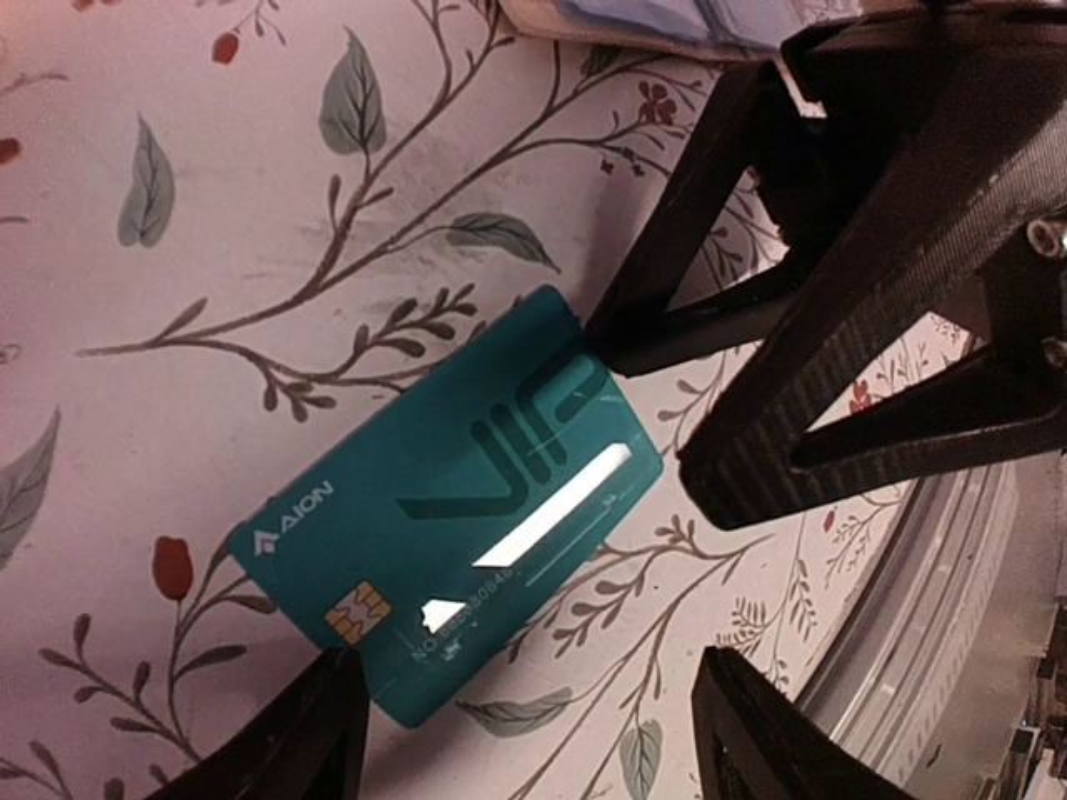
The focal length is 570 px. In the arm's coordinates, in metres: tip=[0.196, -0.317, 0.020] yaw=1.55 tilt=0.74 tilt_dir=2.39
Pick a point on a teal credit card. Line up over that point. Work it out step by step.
Teal credit card: at (435, 529)
Going straight down, the gripper lands at: (484, 648)
Offset right in the picture ~ -0.011 m
Offset up in the picture ~ 0.026 m
Picture right, in the arm's axes = (cos(yaw), sin(yaw)) = (cos(1.55), sin(1.55)) = (0.021, 1.000)
Picture up, in the arm's axes = (-sin(yaw), cos(yaw)) = (-1.000, 0.021)
Move = offset right * picture right + offset up * picture up = -0.011 * (0.021, 1.000) + 0.026 * (-1.000, 0.021) = (-0.026, -0.010) m
New position = tip + move = (0.196, -0.317) + (-0.026, -0.010) = (0.170, -0.327) m
Length of the move = sqrt((-0.026)**2 + (-0.010)**2) = 0.028 m
Lined up before moving (within 0.02 m)? 0.028 >= 0.02, so no
